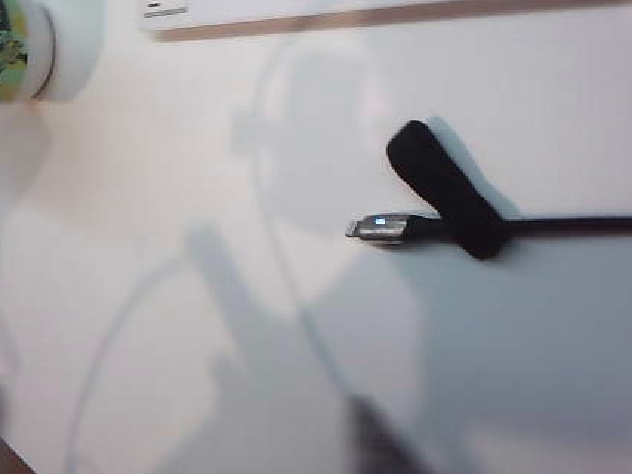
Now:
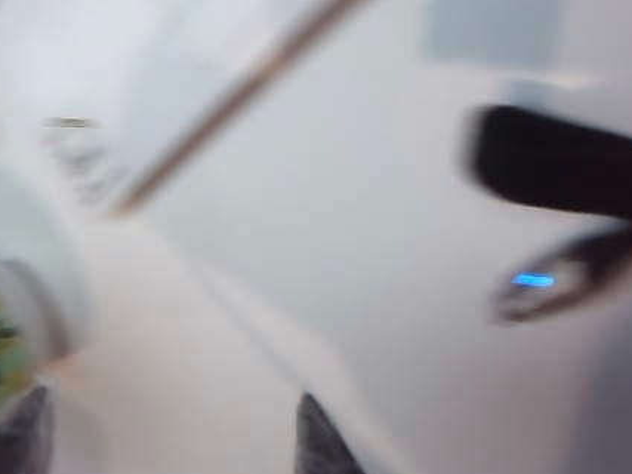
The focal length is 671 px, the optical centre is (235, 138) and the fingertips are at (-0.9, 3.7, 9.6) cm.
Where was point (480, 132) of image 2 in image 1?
[405, 130]
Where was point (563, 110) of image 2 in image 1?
[449, 144]
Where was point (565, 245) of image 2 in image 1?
[406, 214]
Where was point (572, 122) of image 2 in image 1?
[447, 152]
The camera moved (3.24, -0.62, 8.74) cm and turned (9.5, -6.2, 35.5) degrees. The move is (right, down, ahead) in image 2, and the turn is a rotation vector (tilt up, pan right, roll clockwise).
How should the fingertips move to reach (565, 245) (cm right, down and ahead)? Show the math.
In image 1: (406, 214)
Lens distortion: small
Corrected for the turn = (406, 214) rotated by (-9.5, 6.2, -35.5) degrees = (533, 183)
Disparity in y = 183 - 245 = -62 px
Pixels from centre = 183 - 138 = 45 px
Depth = (focal length · move down - pixels from centre · move ahead) / disparity = (671 · (-0.62) - 45 · 8.74) / (-62) = (-416.02 - 393.3) / (-62) = -809.32 / (-62) = 13.1 cm
Right of the camera = (x - centre x) · depth / focal length = (565 - 235) · 13.1 / 671 = 6.4 cm
Down from the camera = (y - centre y) · depth / focal length = (245 - 138) · 13.1 / 671 = 2.1 cm
Offset = (right, down, depth) - fingertips = (6.4, 2.1, 13.1) - (-0.9, 3.7, 9.6) = (7.3, -1.6, 3.5) cm
Is that point where the fingertips would close? no
